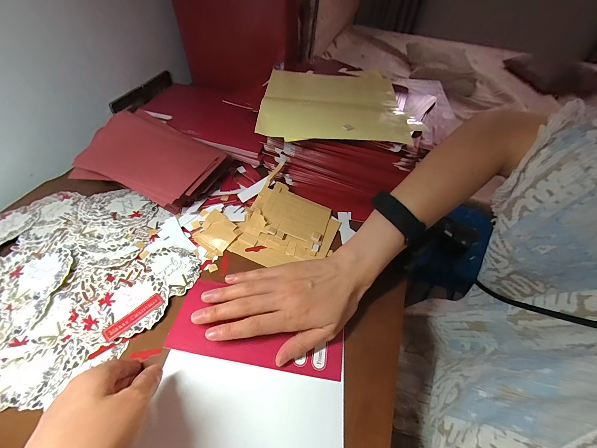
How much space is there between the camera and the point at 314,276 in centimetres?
27.7

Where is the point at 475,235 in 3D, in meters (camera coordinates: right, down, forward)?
(0.506, 0.032, 0.753)

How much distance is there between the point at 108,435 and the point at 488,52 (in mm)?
2639

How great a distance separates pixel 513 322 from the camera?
10.96 inches

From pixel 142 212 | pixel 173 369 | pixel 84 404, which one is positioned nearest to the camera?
pixel 84 404

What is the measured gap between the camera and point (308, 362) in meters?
0.262

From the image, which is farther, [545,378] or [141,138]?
[141,138]

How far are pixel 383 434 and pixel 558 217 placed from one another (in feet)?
0.818

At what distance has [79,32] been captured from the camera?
0.503m

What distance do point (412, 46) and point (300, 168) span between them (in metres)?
1.815

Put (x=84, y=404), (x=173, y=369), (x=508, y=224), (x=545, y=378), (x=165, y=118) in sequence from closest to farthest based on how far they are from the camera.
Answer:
(x=84, y=404) < (x=545, y=378) < (x=173, y=369) < (x=508, y=224) < (x=165, y=118)

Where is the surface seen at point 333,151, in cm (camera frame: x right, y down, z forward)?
(5.3, -10.7, 39.2)

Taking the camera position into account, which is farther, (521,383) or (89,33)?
(89,33)

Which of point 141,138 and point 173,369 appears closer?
point 173,369

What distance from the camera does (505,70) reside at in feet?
5.555

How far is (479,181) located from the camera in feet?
0.896

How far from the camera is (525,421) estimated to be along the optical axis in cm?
18.8

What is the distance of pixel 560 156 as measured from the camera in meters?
0.225

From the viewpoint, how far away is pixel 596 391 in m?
0.177

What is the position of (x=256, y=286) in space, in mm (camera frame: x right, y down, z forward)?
(-43, 64, 270)

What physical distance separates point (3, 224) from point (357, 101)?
52.0 cm

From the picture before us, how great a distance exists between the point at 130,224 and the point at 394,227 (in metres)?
0.326

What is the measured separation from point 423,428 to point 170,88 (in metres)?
0.735
